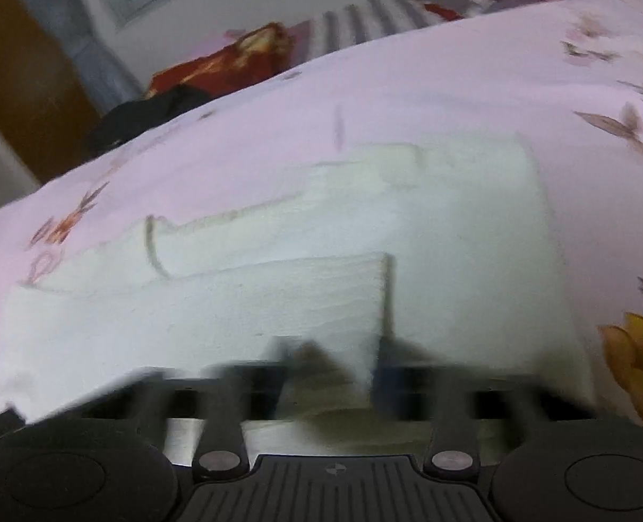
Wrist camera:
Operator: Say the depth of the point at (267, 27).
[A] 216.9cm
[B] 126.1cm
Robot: [B]
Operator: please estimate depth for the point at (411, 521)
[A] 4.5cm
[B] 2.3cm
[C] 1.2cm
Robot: [A]
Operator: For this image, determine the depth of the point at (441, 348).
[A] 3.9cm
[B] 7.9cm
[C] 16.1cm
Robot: [C]
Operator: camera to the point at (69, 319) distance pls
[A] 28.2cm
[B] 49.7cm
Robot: [A]
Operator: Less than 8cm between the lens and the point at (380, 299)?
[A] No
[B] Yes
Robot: [A]
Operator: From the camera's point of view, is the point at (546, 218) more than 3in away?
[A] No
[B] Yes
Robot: [B]
